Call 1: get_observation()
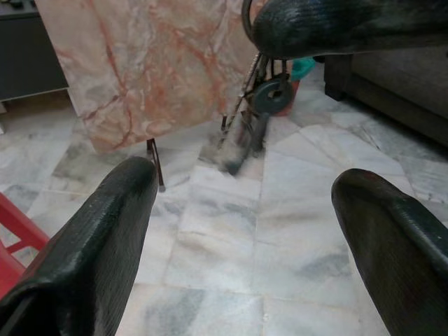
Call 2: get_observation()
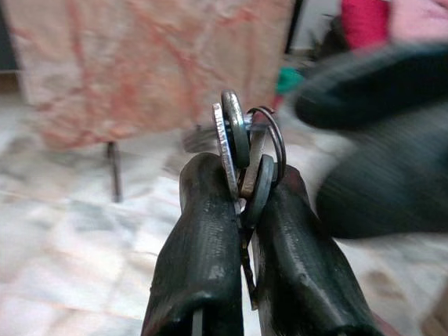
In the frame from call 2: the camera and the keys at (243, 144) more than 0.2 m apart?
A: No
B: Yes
A
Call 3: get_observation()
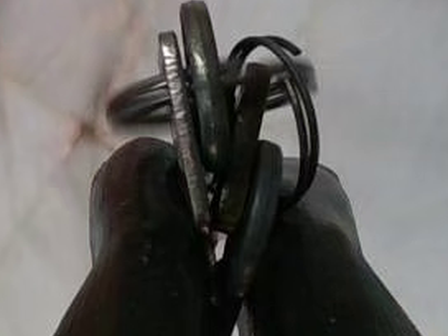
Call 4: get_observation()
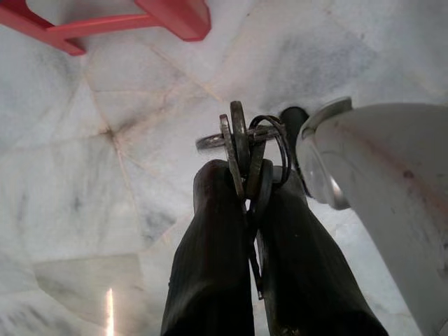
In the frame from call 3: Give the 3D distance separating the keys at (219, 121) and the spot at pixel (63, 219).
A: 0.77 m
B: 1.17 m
A
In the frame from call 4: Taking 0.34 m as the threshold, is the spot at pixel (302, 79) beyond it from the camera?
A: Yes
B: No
A
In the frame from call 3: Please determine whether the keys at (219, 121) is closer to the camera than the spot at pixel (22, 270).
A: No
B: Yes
B
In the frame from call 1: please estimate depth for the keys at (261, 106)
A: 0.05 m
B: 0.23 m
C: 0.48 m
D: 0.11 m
D
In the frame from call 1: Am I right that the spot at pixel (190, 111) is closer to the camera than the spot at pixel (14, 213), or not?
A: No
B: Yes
A
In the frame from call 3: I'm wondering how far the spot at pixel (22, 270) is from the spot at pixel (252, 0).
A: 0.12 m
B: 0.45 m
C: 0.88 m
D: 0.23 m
B
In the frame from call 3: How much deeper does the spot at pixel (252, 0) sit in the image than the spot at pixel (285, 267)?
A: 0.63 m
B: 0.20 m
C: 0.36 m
A
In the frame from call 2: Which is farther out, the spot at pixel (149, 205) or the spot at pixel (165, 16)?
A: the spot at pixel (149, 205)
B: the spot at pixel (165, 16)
A
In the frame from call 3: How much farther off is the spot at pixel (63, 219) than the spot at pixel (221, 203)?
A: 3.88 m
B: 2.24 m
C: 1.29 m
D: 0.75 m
D
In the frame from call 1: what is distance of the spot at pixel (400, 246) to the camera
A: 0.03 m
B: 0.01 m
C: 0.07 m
C
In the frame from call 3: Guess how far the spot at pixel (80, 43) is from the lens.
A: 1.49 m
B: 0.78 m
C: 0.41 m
B
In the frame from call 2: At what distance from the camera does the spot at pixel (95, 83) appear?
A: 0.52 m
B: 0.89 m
B
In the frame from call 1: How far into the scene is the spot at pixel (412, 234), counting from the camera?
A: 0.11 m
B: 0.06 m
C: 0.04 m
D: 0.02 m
B
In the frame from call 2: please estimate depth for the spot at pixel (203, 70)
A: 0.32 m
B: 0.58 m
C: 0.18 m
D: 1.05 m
D
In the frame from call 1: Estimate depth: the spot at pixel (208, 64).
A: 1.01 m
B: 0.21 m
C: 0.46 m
A
